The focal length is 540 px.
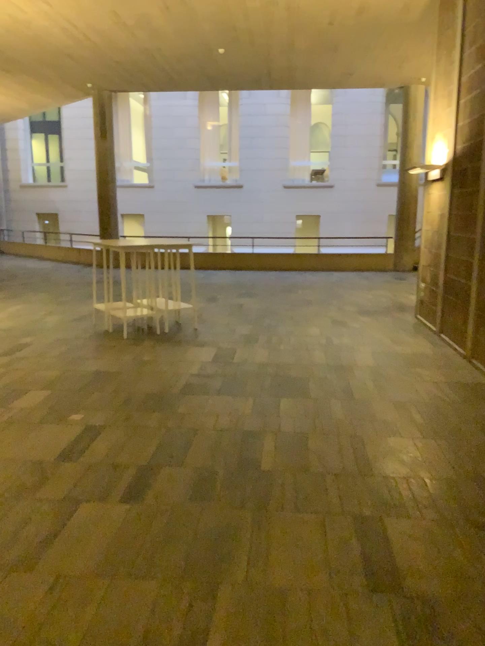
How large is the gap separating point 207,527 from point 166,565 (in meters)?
0.33

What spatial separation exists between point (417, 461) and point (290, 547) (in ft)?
4.15

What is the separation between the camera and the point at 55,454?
11.5 feet

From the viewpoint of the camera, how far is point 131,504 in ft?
9.60

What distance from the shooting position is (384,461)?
344cm

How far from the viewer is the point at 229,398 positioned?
4.58 metres

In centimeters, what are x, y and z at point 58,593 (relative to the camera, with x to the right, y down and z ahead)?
(-76, 116, 225)

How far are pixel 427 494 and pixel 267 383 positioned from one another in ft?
6.93

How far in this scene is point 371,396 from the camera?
4.64 metres

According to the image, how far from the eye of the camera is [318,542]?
261 cm

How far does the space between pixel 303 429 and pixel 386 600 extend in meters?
1.77

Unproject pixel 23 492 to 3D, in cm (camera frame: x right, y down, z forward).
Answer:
(-124, 100, 306)

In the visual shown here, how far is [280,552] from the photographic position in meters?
2.53

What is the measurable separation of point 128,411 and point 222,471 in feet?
4.13

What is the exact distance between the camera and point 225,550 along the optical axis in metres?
2.54

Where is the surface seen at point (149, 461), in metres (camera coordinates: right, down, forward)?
(-0.59, 0.92, 3.42)

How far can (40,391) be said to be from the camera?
4672 mm
